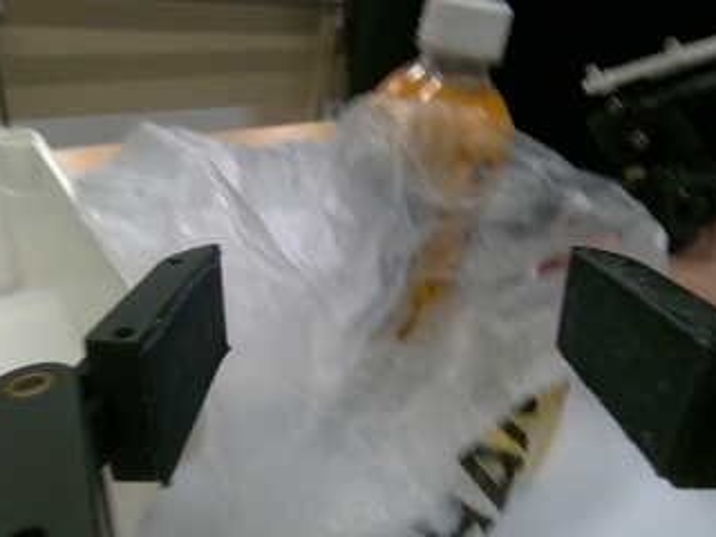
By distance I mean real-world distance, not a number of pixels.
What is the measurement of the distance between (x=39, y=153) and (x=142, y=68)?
1380mm

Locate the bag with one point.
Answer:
[341, 336]

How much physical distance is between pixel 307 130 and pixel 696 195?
42.3 cm

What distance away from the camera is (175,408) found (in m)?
0.08

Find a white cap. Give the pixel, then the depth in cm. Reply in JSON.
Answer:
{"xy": [466, 25], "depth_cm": 17.1}

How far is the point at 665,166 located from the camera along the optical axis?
226mm

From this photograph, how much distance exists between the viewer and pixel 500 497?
0.17m

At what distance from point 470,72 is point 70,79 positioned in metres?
1.44

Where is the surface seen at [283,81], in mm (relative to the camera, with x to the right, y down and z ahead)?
(-268, -665, 1709)

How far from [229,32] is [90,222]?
1544 mm

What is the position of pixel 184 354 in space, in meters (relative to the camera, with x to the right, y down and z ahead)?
(-0.029, 0.014, 0.080)

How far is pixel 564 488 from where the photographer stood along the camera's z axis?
0.667 feet

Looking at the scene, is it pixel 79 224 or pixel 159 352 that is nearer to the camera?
pixel 159 352

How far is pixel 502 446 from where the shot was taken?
0.18 m

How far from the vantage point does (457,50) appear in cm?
17.5

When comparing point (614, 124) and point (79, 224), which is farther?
point (614, 124)

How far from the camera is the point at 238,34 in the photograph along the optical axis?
151.8 cm

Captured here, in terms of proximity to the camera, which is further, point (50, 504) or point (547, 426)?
point (547, 426)

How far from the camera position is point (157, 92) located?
1.45 meters
